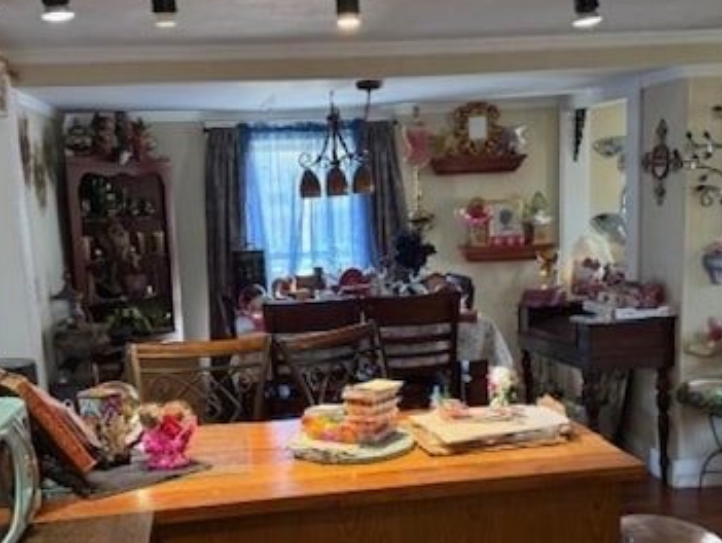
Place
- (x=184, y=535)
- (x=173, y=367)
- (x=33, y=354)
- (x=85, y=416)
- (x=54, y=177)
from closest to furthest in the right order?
(x=184, y=535), (x=85, y=416), (x=173, y=367), (x=33, y=354), (x=54, y=177)

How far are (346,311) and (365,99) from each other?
230 cm

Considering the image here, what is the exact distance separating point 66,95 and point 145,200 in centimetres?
107

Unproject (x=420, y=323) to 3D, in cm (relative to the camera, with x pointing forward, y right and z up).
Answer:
(384, 26, -23)

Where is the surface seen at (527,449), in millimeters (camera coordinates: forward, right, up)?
(2001, 377, -404)

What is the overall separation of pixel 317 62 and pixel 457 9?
84 centimetres

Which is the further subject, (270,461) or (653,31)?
(653,31)

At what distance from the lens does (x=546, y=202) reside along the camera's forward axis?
6270 millimetres

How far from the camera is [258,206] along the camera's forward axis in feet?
20.5

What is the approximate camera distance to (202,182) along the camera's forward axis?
20.4ft

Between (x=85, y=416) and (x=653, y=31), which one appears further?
(x=653, y=31)

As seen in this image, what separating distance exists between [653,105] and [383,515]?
3484 millimetres

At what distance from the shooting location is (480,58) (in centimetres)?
423

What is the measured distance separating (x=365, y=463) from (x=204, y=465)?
0.37 metres

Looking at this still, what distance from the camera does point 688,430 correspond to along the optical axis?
14.8 ft

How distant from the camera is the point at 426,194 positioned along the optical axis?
6.32 metres

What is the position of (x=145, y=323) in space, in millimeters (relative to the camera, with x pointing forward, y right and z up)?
(5222, -1277, -312)

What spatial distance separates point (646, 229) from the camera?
4755 millimetres

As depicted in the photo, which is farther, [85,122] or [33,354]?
[85,122]

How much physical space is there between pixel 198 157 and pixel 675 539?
15.4 ft

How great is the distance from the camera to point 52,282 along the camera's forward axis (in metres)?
4.81

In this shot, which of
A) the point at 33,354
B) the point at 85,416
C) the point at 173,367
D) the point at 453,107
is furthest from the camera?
the point at 453,107

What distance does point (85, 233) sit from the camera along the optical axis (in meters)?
5.22
